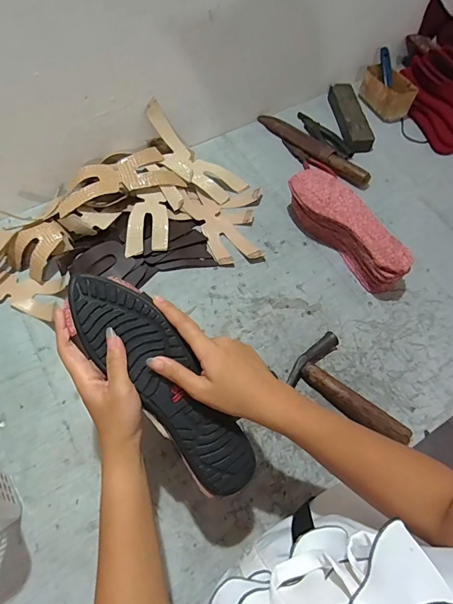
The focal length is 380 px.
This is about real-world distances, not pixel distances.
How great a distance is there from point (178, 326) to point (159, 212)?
36.0 cm

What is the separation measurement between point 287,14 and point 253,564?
927 millimetres

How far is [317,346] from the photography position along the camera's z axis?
0.58 meters

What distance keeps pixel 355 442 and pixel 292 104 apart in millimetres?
844

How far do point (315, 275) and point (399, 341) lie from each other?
17.5cm

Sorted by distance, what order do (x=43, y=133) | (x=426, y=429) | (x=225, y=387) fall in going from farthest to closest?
(x=43, y=133), (x=426, y=429), (x=225, y=387)

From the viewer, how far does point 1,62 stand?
0.52m

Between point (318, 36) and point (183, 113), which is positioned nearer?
point (183, 113)

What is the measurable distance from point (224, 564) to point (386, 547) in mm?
292

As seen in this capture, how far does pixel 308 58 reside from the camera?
0.87 m

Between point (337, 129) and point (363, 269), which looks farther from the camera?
point (337, 129)

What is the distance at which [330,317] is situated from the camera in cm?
63.7

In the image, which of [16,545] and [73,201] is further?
[73,201]

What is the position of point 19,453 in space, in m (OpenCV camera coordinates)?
(-0.274, 0.200, 0.508)

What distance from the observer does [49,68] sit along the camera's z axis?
555mm

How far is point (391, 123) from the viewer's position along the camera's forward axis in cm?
87.2

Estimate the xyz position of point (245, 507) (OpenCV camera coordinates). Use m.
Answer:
(0.024, 0.263, 0.490)

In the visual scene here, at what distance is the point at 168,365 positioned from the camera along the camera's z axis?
0.35m

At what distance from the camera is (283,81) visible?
0.88 metres

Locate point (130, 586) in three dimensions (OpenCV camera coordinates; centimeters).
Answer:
(-7.7, 22.9, 30.8)

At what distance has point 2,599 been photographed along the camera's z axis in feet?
1.41

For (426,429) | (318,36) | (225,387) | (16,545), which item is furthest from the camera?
(318,36)

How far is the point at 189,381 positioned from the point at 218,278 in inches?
13.24
